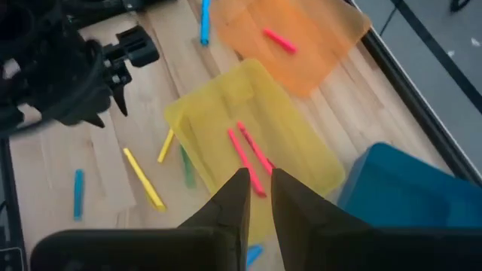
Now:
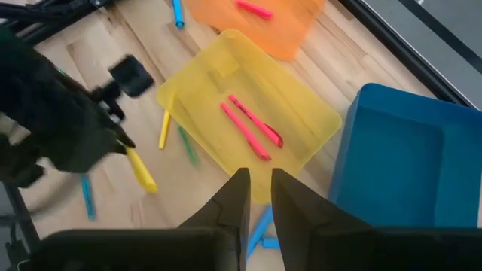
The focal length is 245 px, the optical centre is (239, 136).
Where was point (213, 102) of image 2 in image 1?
[221, 126]
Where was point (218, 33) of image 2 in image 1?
[240, 59]
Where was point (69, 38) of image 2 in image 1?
[95, 35]
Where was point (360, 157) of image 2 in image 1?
[357, 213]
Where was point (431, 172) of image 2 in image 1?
hidden
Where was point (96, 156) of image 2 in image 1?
moved
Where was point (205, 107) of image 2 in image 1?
[211, 129]
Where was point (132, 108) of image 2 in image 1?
[141, 116]
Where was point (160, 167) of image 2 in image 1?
[154, 181]
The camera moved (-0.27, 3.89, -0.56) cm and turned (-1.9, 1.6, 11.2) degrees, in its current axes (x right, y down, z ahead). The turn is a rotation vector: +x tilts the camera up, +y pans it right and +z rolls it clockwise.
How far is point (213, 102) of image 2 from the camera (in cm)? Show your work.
Same point in image 1: (221, 126)
Lens distortion: small
Without the rotation = (221, 126) rotated by (1.9, -1.6, -11.2) degrees = (212, 122)
Shift in y = 122 - 102 = 20 px
Pixels from centre = 122 - 136 = -14 px
Depth = (focal length * move down - pixels from centre * move ahead) / shift = (245 * 3.89 - (-14) * (-0.56)) / 20 = (953.05 - 7.84) / 20 = 945.21 / 20 = 47.3 cm
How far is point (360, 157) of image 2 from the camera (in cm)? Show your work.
Same point in image 1: (357, 213)
Lens distortion: small
Without the rotation = (357, 213) rotated by (1.9, -1.6, -11.2) degrees = (359, 180)
Shift in y = 180 - 157 = 23 px
Pixels from centre = 180 - 136 = 44 px
Depth = (focal length * move down - pixels from centre * move ahead) / shift = (245 * 3.89 - 44 * (-0.56)) / 23 = (953.05 - (-24.64)) / 23 = 977.69 / 23 = 42.5 cm
